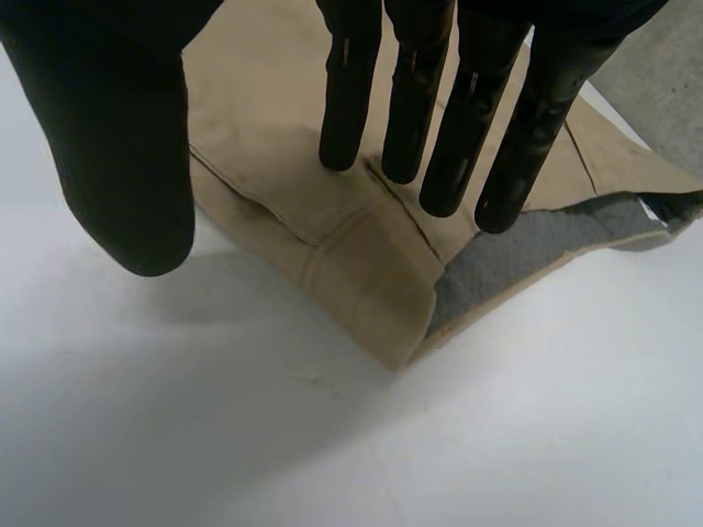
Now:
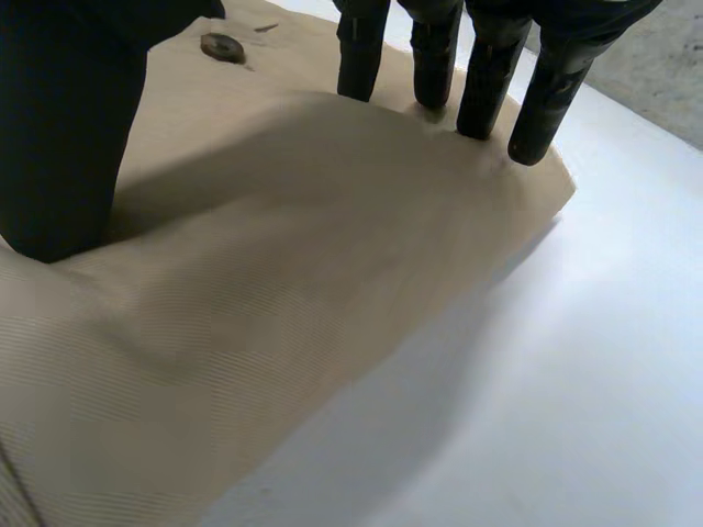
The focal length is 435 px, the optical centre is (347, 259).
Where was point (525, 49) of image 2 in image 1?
[598, 93]
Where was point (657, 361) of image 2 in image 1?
[597, 371]
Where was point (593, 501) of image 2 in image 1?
[492, 436]
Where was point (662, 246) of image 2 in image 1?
[649, 294]
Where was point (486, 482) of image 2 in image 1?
[409, 386]
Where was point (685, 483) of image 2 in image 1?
[576, 458]
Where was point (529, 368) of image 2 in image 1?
[482, 329]
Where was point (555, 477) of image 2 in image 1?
[468, 407]
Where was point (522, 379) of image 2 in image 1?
[472, 334]
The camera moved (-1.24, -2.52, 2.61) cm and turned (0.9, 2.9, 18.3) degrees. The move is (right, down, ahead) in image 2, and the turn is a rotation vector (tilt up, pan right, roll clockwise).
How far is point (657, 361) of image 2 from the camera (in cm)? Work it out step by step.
Match in image 1: (597, 371)
Lens distortion: small
With the camera's turn undone = (597, 371) rotated by (-0.9, -2.9, -18.3) degrees = (592, 296)
Parallax in x = 592 − 657 = -65 px
Pixels from centre = 592 − 347 = 245 px
Depth = (focal length × move right − pixels from centre × move ahead) / parallax = (435 × (-1.24) − 245 × 2.61) / (-65) = (-539.4 − 639.45) / (-65) = -1178.85 / (-65) = 18.1 cm
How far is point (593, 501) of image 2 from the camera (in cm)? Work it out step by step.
Match in image 1: (492, 436)
Lens distortion: small
With the camera's turn undone = (492, 436) rotated by (-0.9, -2.9, -18.3) degrees = (517, 390)
Parallax in y = 390 − 501 = -111 px
Pixels from centre = 390 − 259 = 131 px
Depth = (focal length × move down − pixels from centre × move ahead) / parallax = (435 × (-2.52) − 131 × 2.61) / (-111) = (-1096.2 − 341.91) / (-111) = -1438.11 / (-111) = 13.0 cm
